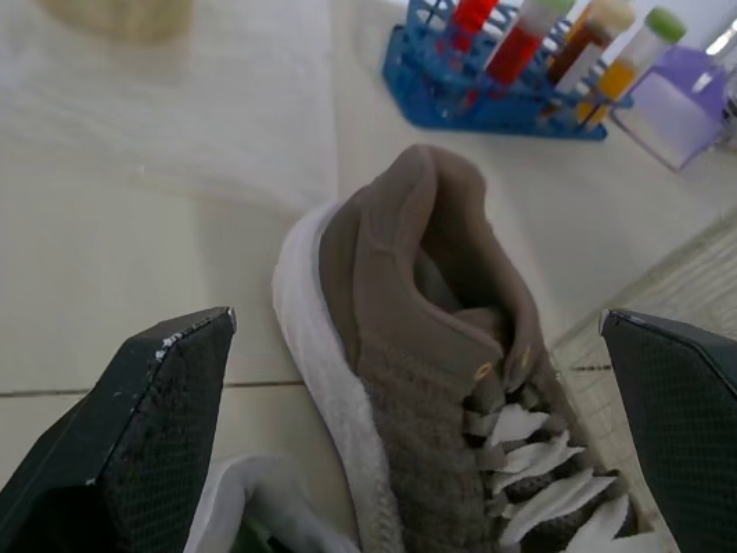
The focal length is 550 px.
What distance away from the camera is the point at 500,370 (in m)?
0.202

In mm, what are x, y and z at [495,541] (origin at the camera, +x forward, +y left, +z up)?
(178, -42, -87)

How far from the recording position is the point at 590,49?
0.464m

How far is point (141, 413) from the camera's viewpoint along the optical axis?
64 millimetres

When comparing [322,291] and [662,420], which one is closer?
[662,420]

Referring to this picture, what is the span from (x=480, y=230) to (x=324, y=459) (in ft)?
0.386

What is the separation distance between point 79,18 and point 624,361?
0.383 metres

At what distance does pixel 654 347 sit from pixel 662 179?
619 millimetres

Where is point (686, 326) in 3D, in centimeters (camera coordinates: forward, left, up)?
(8.5, -5.0, -0.8)

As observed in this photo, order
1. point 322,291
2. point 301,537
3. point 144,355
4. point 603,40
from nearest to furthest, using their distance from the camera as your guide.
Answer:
point 144,355
point 301,537
point 322,291
point 603,40

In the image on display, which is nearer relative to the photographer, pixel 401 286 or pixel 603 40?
pixel 401 286

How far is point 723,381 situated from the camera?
0.225 feet

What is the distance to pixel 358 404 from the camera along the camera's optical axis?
0.215 metres

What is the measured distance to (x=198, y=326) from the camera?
0.280 ft

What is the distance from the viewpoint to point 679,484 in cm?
7.7

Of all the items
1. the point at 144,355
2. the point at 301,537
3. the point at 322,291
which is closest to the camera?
the point at 144,355

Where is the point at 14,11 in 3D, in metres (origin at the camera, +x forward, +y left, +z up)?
(0.348, 0.225, 0.168)

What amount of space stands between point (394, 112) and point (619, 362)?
0.406m

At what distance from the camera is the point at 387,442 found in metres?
0.203

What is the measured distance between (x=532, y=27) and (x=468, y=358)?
33.0cm

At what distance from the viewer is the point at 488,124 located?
1.609 feet

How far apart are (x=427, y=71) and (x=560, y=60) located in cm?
12.5
